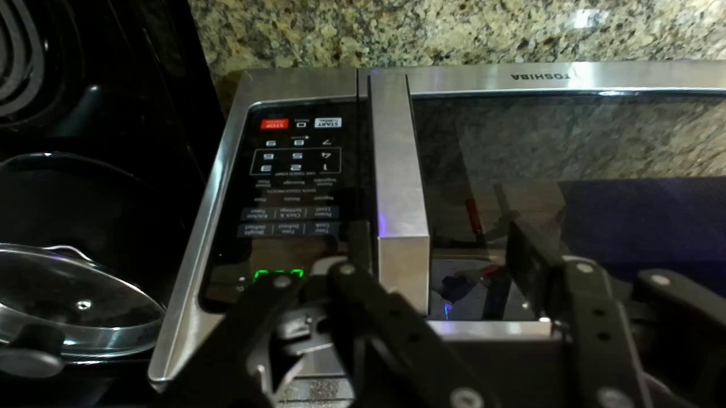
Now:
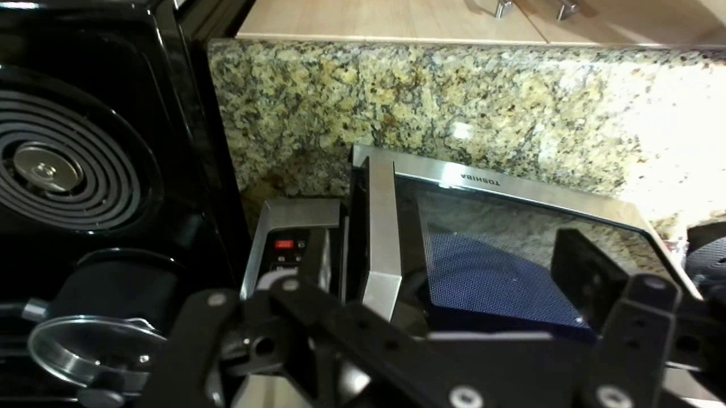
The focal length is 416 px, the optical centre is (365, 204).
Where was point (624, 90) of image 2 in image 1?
out of view
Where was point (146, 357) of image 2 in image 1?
[87, 303]
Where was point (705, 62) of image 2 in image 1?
out of view
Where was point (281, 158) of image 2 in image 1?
[264, 1]
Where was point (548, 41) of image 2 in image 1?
out of view
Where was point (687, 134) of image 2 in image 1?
out of view
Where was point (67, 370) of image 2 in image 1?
out of view
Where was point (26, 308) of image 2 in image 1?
out of view
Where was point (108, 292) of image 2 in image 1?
[25, 211]
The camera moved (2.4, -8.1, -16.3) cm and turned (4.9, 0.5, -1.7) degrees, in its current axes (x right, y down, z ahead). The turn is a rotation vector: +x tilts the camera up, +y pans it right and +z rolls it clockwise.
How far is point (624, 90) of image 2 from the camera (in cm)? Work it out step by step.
Match in image 1: out of view, so can't triangulate
Estimated depth: about 45.0 cm
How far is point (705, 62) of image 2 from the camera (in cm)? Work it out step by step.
Match in image 1: out of view, so can't triangulate
Estimated depth: about 42.8 cm
